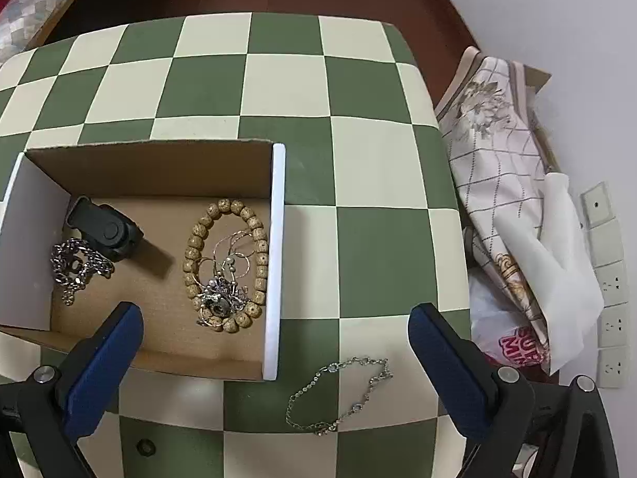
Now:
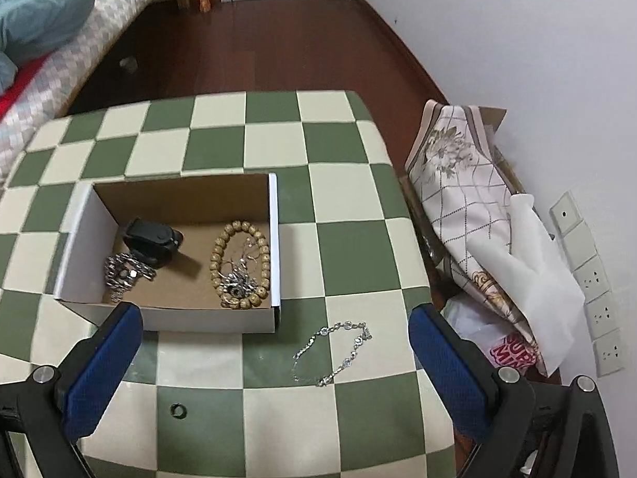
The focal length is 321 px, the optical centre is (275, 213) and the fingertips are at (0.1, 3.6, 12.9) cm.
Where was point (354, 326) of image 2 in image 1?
[373, 362]
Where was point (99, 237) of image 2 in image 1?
[41, 217]
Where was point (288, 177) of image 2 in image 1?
[302, 134]
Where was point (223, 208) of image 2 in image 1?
[208, 180]
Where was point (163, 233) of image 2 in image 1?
[111, 228]
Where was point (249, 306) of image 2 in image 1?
[235, 329]
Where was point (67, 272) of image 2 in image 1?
out of view
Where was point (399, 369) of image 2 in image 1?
[418, 415]
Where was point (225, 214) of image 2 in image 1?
[210, 188]
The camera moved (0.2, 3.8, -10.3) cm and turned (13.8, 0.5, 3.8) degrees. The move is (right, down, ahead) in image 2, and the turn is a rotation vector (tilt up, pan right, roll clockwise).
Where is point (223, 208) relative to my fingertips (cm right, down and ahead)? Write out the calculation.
In image 1: (208, 180)
Lens distortion: small
Without the rotation = (208, 180) rotated by (-13.8, -0.5, -3.8) degrees = (205, 262)
Disparity in y = 262 - 208 = 54 px
Pixels from centre = 262 - 213 = 49 px
Depth = (focal length * move down - pixels from centre * move ahead) / disparity = (321 * 3.8 - 49 * (-10.3)) / 54 = (1219.8 - (-504.7)) / 54 = 1724.5 / 54 = 31.9 cm
Right of the camera = (x - centre x) * depth / focal length = (223 - 275) * 31.9 / 321 = -5.2 cm
Down from the camera = (y - centre y) * depth / focal length = (208 - 213) * 31.9 / 321 = -0.5 cm
Offset = (right, down, depth) - fingertips = (-5.2, -0.5, 31.9) - (0.1, 3.6, 12.9) = (-5.3, -4.1, 19.0) cm
Would closing now pinch that exact spot? no
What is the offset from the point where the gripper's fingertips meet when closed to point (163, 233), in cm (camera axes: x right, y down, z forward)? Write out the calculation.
In image 1: (111, 228)
Lens distortion: large, but it mostly cancels out here
Without the rotation = (111, 228) rotated by (-13.8, -0.5, -3.8) degrees = (104, 320)
Disparity in y = 320 - 233 = 87 px
Pixels from centre = 320 - 213 = 107 px
Depth = (focal length * move down - pixels from centre * move ahead) / disparity = (321 * 3.8 - 107 * (-10.3)) / 87 = (1219.8 - (-1102.1)) / 87 = 2321.9 / 87 = 26.7 cm
Right of the camera ~ -9.8 cm
Down from the camera ~ 1.7 cm
Offset = (right, down, depth) - fingertips = (-9.8, 1.7, 26.7) - (0.1, 3.6, 12.9) = (-9.9, -1.9, 13.8) cm
Would closing now pinch that exact spot? no
